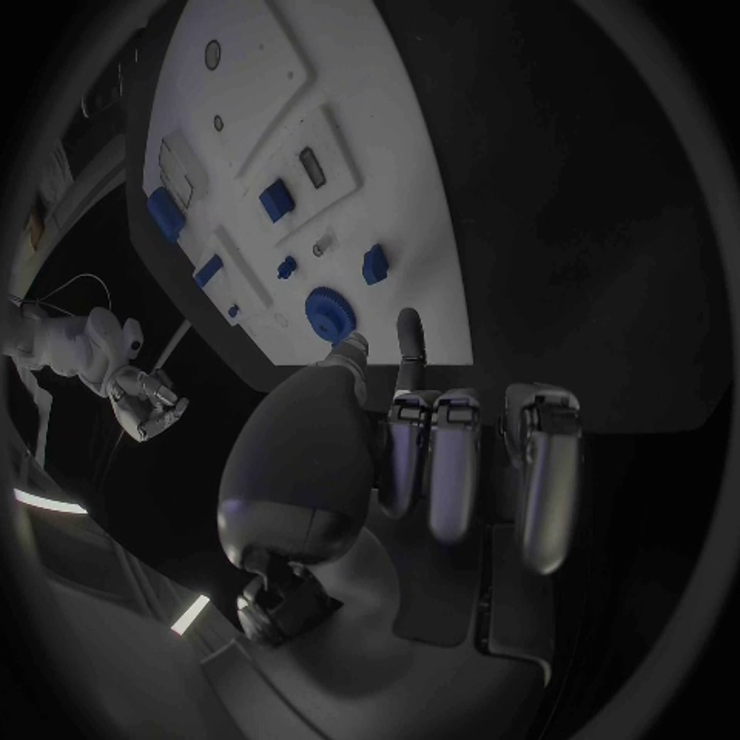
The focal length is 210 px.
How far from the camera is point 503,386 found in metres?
0.205

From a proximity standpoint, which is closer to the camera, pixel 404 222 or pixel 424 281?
pixel 404 222

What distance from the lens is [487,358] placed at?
0.191 m

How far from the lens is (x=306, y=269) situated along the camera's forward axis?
19.7cm

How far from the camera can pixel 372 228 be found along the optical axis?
0.473 ft

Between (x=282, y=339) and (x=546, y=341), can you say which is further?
(x=282, y=339)

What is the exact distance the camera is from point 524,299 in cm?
13.5

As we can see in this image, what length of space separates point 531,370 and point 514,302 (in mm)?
72

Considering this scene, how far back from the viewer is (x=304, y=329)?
27.3 cm

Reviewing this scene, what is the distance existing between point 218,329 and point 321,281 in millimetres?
396

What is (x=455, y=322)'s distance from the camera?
0.576 feet

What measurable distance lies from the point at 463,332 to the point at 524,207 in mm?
101

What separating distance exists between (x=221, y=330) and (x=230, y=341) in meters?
0.033

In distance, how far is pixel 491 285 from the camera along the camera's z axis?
142 millimetres

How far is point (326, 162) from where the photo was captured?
0.110 m

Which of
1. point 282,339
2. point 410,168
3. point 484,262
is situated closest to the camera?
point 410,168

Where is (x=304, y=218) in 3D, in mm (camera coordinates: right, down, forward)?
(-56, -101, 147)

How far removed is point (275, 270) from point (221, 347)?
447mm

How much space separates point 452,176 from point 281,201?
0.403ft

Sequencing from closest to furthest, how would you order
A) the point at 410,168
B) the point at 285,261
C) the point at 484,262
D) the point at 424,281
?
1. the point at 410,168
2. the point at 484,262
3. the point at 424,281
4. the point at 285,261

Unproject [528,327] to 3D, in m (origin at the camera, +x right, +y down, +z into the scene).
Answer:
(0.133, -0.031, 0.148)

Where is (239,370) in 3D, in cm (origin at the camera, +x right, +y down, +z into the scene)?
(-42.1, -0.2, 57.6)

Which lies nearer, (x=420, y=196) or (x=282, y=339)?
(x=420, y=196)
